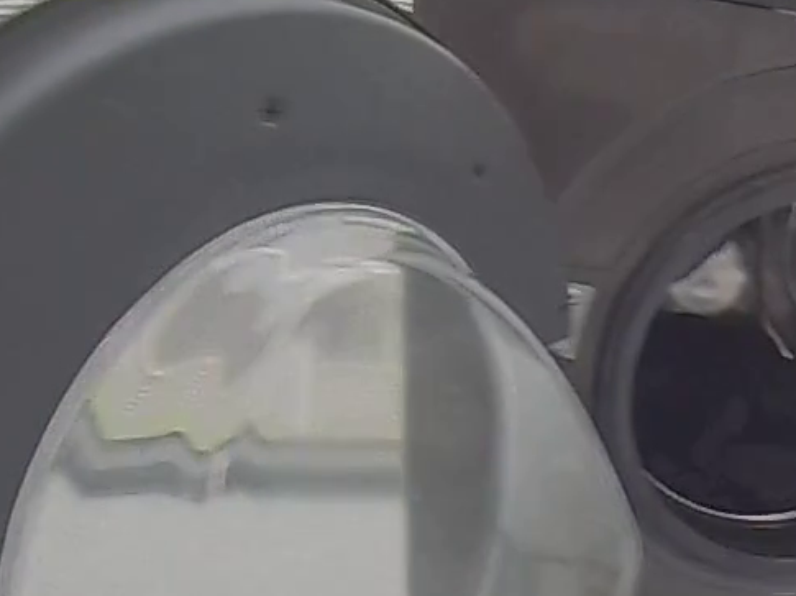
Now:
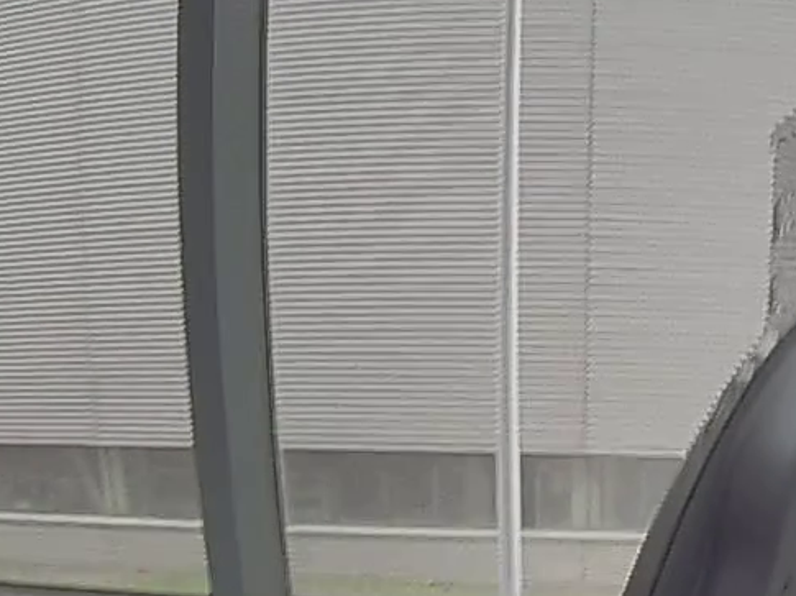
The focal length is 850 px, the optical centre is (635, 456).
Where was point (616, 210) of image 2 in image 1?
hidden
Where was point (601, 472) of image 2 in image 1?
hidden
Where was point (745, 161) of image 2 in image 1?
out of view
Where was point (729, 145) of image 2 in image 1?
out of view
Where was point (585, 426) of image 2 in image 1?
hidden
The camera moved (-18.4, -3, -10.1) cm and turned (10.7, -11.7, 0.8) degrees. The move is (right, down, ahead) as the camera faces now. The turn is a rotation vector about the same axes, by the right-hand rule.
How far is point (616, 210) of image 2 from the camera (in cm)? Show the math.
In image 1: hidden, so can't triangulate
Estimated depth ≈ 131.6 cm
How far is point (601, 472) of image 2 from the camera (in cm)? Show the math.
In image 1: hidden, so can't triangulate
Estimated depth ≈ 143.4 cm
